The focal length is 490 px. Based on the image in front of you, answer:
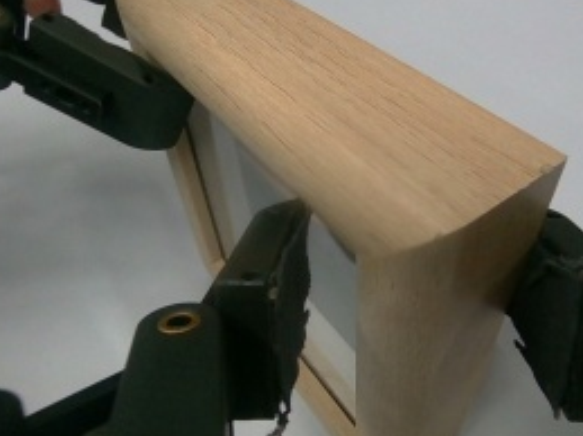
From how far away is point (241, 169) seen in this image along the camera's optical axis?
11.3cm

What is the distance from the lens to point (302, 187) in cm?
7.9

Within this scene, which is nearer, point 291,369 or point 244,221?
point 291,369

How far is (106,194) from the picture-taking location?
0.860 feet

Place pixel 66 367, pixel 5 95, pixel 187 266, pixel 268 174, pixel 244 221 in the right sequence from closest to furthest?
pixel 268 174 < pixel 244 221 < pixel 66 367 < pixel 187 266 < pixel 5 95

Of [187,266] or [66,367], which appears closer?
[66,367]

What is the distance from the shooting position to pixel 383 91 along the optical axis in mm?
84

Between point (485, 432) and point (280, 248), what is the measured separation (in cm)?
11.9

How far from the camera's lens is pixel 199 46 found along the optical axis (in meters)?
0.099

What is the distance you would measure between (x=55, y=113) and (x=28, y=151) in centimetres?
3.4

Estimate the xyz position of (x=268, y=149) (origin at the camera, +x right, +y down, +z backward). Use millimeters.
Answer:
(-4, -12, -84)

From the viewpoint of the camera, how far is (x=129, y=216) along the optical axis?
0.249 m

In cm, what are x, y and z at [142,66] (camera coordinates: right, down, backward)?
(-3.7, -3.9, -13.0)

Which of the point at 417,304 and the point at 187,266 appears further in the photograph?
the point at 187,266

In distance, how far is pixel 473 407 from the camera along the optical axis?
6.29 inches

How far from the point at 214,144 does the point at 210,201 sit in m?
0.037

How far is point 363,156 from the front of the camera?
2.88 inches

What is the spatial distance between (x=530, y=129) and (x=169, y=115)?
190mm

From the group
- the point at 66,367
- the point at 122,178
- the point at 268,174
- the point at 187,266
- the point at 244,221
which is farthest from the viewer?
the point at 122,178

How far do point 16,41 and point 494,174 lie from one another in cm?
11.9

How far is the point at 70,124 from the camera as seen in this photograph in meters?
0.307

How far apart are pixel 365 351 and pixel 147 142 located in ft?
0.292

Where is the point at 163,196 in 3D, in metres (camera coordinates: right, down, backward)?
(-0.063, -0.011, -0.255)
